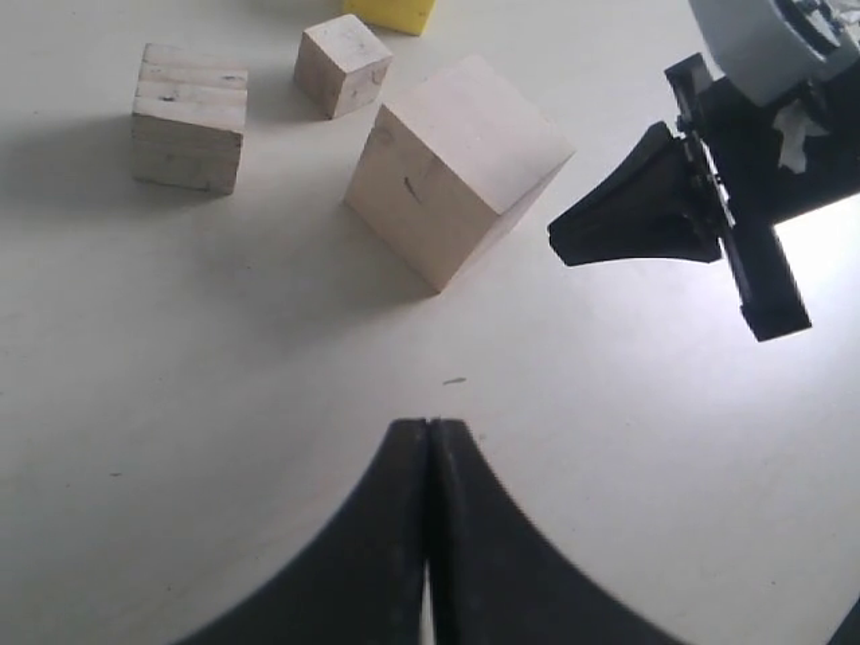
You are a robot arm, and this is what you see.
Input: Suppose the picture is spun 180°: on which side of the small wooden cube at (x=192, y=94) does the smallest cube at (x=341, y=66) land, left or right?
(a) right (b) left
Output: (b) left
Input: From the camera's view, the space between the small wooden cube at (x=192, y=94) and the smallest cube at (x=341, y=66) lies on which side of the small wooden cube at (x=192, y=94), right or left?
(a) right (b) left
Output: (a) right
